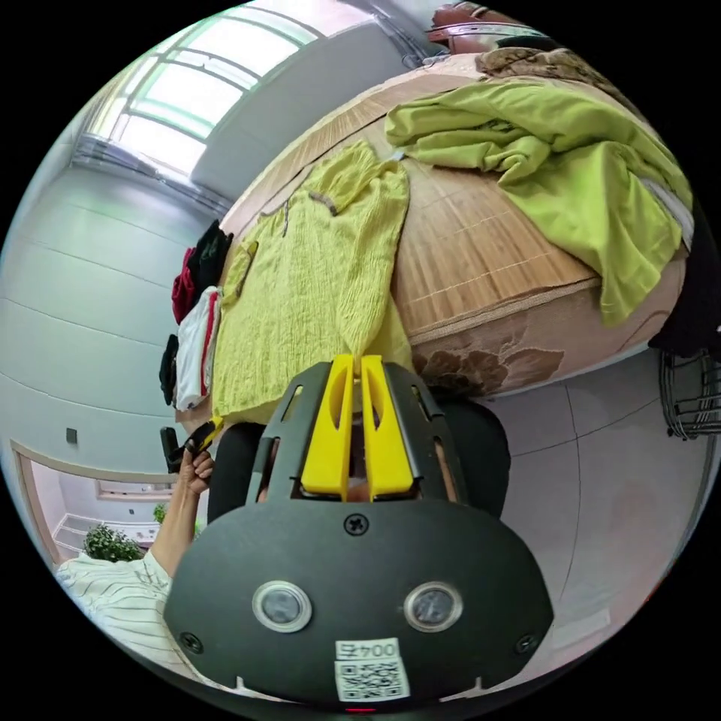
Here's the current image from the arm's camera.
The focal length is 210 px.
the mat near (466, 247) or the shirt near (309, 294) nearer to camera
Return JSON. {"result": "mat"}
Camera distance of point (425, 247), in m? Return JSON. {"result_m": 0.256}
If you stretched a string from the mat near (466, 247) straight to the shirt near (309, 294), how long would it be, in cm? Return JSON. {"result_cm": 28.1}
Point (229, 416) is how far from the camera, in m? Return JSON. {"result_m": 0.508}
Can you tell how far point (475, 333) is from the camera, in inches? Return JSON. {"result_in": 8.5}
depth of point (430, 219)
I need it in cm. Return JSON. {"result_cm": 26.0}
